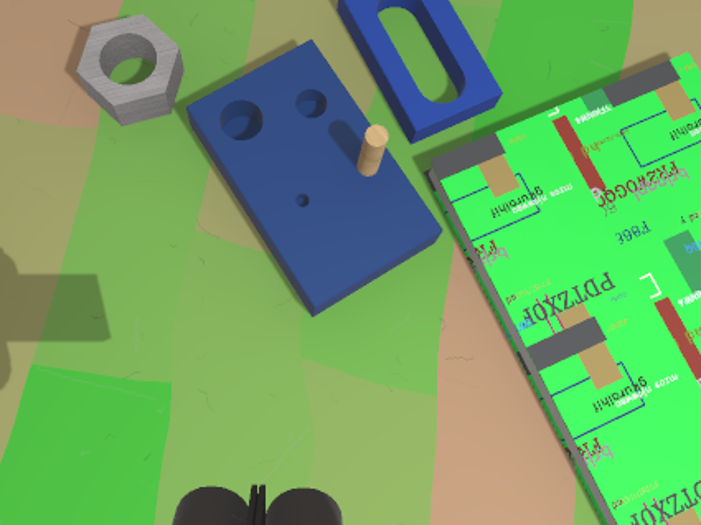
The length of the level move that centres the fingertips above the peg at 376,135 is 14.0 cm.
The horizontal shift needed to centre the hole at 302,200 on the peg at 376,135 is 3.1 cm.
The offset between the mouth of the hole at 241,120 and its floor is 1.5 cm.
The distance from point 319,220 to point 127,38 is 11.6 cm.
